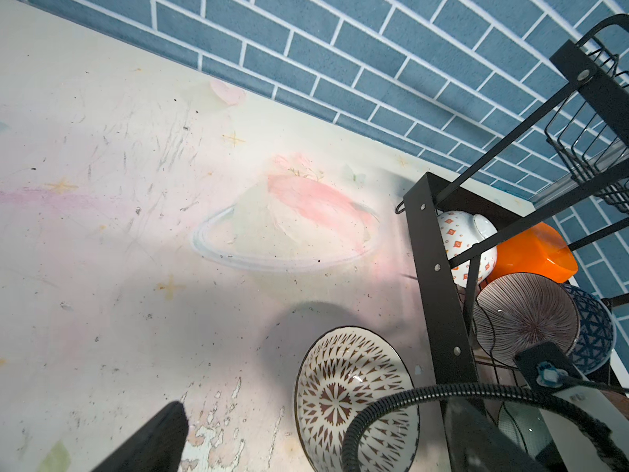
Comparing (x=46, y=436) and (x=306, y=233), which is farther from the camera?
(x=306, y=233)

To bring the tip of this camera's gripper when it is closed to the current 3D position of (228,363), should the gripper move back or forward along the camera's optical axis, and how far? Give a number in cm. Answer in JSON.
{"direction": "forward", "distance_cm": 14.3}

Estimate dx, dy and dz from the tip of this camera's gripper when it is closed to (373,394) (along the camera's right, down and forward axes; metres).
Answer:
(0.058, 0.084, 0.155)

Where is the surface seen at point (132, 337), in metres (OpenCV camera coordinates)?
(-0.152, 0.079, 0.215)

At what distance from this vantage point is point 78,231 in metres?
0.242

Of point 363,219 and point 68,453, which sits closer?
point 68,453

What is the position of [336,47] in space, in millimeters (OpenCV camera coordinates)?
(34, -279, 447)

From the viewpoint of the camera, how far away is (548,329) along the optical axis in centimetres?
33.7

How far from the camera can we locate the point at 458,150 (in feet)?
2.044

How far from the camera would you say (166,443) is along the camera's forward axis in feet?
0.251

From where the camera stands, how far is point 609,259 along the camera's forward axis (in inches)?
24.50

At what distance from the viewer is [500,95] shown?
0.525 m

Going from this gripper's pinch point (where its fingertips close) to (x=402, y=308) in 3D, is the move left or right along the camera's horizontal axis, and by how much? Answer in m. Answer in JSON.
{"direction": "right", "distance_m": 0.118}

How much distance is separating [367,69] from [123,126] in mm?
379

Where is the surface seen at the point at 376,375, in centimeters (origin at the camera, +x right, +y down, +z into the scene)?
(5.9, 12.6, 24.7)

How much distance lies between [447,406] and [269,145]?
38.4 centimetres

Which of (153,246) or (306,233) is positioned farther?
(306,233)

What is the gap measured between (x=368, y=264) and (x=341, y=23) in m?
0.341

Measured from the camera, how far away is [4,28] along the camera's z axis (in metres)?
0.328

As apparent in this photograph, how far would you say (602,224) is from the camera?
25.49 inches

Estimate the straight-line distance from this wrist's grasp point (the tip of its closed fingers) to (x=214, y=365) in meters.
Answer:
0.171

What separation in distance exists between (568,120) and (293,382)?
734 millimetres

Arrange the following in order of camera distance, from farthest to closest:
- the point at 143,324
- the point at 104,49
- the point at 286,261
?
the point at 104,49 > the point at 286,261 > the point at 143,324

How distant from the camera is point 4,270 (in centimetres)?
20.6

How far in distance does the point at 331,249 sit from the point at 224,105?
26.0 centimetres

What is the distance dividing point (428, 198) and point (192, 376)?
13.77 inches

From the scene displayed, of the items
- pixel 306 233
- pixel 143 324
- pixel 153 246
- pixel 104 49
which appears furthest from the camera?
pixel 104 49
